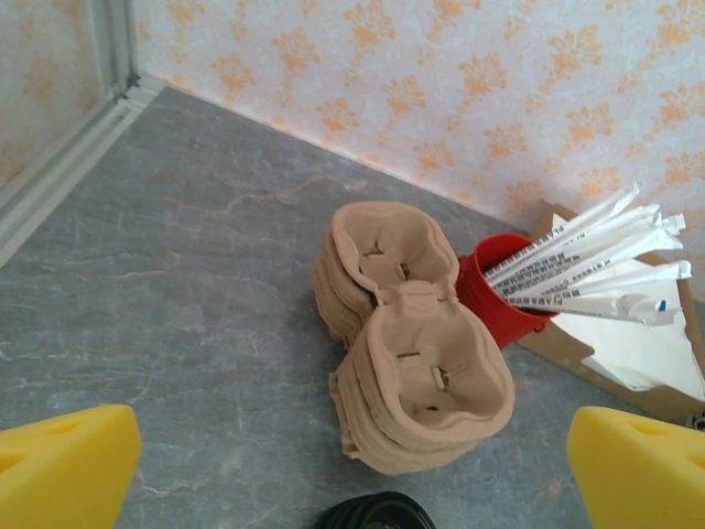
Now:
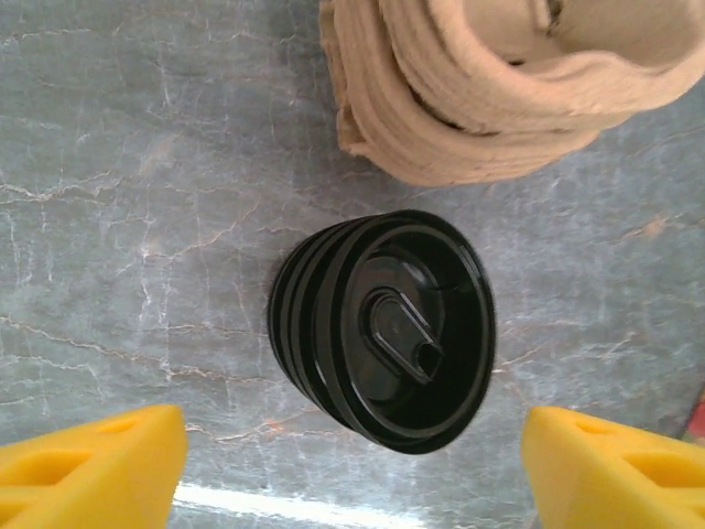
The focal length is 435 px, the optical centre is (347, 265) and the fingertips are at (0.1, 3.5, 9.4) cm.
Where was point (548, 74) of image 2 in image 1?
[439, 425]
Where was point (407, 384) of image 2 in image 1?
out of view
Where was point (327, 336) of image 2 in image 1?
out of view
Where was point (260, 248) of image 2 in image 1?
[292, 522]
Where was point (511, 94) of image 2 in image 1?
[424, 437]
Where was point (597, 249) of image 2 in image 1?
[518, 508]
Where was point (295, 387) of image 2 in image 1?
out of view
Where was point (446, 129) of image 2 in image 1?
[400, 447]
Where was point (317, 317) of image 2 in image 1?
out of view
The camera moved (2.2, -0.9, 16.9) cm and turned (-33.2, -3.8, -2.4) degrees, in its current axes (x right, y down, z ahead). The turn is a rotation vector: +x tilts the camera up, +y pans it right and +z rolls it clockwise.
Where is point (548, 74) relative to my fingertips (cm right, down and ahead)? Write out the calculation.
In image 1: (439, 425)
Lens distortion: small
Without the rotation = (439, 425) rotated by (33.2, 3.8, 2.4) degrees = (465, 169)
Parallax in y = 169 − 74 = 95 px
Pixels from centre = 169 − 265 = -96 px
Depth = (focal length × move down − pixels from centre × move ahead) ÷ parallax = (435 × (-0.9) − (-96) × 16.9) ÷ 95 = (-391.5 − (-1622.4)) ÷ 95 = 1230.9 ÷ 95 = 13.0 cm
Right of the camera = (x − centre x) × depth ÷ focal length = (548 − 347) × 13.0 ÷ 435 = 6.0 cm
Down from the camera = (y − centre y) × depth ÷ focal length = (74 − 265) × 13.0 ÷ 435 = -5.7 cm
Offset = (right, down, depth) − fingertips = (6.0, -5.7, 13.0) − (0.1, 3.5, 9.4) = (5.9, -9.2, 3.6) cm
Between the fingers? no
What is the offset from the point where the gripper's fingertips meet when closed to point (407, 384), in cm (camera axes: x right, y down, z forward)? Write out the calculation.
In image 1: out of view, so can't triangulate
Estimated depth ≈ 18.3 cm
Right of the camera = (x − centre x) × depth ÷ focal length = (407 − 347) × 18.3 ÷ 435 = 2.5 cm
Down from the camera = (y − centre y) × depth ÷ focal length = (384 − 265) × 18.3 ÷ 435 = 5.0 cm
Offset = (right, down, depth) − fingertips = (2.5, 5.0, 18.3) − (0.1, 3.5, 9.4) = (2.4, 1.5, 8.9) cm
Between the fingers? no
